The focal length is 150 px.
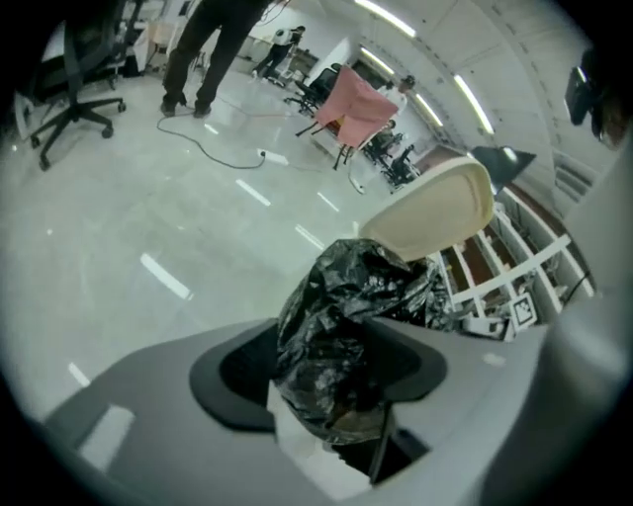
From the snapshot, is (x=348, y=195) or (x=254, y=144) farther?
(x=348, y=195)

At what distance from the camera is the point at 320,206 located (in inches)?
38.38

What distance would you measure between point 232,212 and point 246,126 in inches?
36.38

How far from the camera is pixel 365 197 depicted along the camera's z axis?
1680 millimetres

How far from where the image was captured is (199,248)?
422mm

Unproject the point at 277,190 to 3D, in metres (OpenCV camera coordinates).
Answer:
(-0.226, -0.325, 0.784)

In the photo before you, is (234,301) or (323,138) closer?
(234,301)

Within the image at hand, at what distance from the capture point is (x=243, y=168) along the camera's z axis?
0.701 m

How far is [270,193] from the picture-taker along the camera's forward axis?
74.0 cm

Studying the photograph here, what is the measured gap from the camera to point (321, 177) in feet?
3.946

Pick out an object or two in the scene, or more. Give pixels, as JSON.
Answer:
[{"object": "office chair", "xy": [68, 70]}, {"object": "bag", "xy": [346, 307]}]

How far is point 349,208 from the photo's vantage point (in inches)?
48.91

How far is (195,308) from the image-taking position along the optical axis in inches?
13.54

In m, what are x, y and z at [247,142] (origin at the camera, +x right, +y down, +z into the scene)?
(-0.471, -0.710, 0.824)

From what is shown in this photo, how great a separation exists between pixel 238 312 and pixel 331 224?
722 mm

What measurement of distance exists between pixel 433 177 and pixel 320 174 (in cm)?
120.9

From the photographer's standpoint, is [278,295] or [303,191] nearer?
[278,295]

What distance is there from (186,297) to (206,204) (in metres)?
0.361
